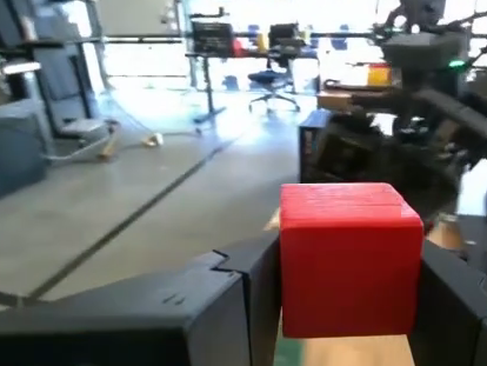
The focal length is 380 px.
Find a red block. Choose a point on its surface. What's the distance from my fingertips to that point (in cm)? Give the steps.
Where the fingertips would meet: pixel (336, 249), depth ≈ 11.0 cm
Red block: pixel (351, 227), depth ≈ 7.4 cm
Ahead = object depth - fingertip depth = 7.4 - 11.0 = -3.6 cm
Right of the fingertips ≈ -0.1 cm
Down from the fingertips ≈ -1.0 cm
Total distance = √(ahead² + right² + down²) = √((-3.6)² + (-0.1)² + (-1.0)²) = 3.7 cm
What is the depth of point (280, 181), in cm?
292.8
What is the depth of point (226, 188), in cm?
283.8
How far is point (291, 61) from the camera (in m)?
4.34
